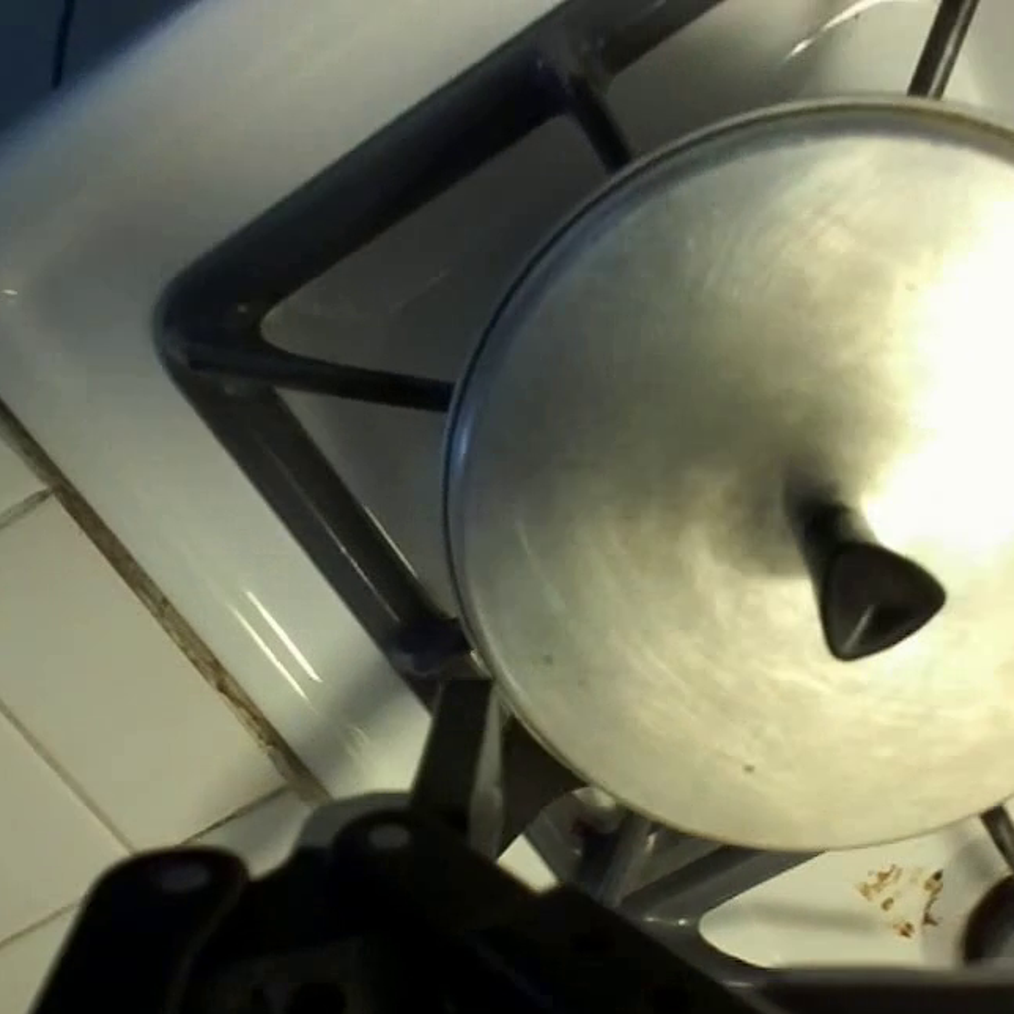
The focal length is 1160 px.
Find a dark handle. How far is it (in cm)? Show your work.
Pixel: (880, 595)
Endpoints: (816, 588), (917, 564)
Span in pixels = sqrt((917 - 816)^2 + (588 - 564)^2) = 104 px
Real span: about 1.8 cm
Distance from the camera = focal length * real span / span in pixels = 1160 * 1.8 / 104 = 20.1 cm
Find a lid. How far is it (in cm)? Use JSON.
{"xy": [838, 458], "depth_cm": 22.2}
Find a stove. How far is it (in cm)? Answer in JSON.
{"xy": [208, 270], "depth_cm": 30.5}
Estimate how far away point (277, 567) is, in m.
0.34
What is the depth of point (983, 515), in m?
0.23
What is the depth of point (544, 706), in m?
0.25
